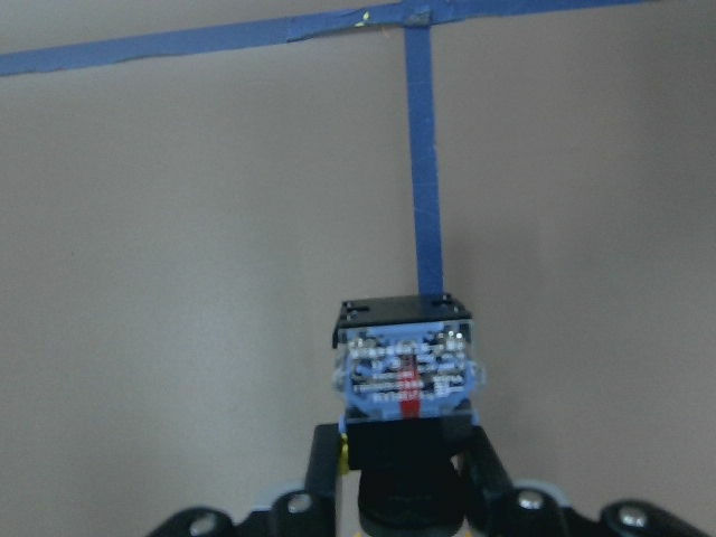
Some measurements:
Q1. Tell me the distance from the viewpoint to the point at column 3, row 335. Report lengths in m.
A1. 0.223 m

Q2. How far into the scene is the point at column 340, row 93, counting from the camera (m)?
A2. 0.200 m

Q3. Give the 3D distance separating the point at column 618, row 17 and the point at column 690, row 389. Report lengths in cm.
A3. 14.0 cm

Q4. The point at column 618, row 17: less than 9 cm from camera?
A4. No

